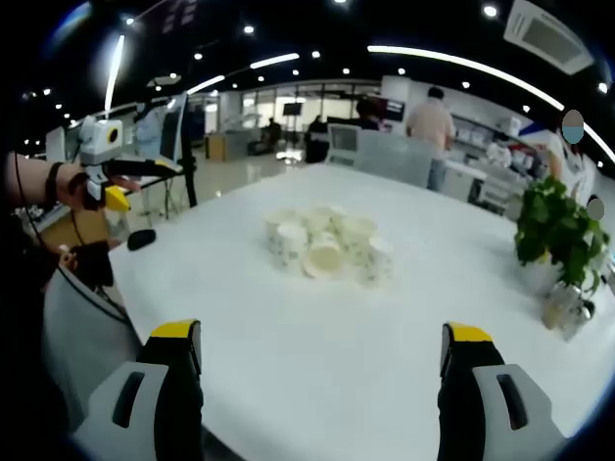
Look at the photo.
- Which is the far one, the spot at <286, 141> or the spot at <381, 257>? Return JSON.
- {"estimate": "spot at <286, 141>"}
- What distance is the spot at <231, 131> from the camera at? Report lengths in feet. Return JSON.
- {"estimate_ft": 16.2}
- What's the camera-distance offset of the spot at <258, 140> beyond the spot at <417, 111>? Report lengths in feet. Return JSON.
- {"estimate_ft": 10.9}
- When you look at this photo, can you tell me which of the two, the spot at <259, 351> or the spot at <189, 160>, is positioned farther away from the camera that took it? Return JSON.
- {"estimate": "spot at <189, 160>"}
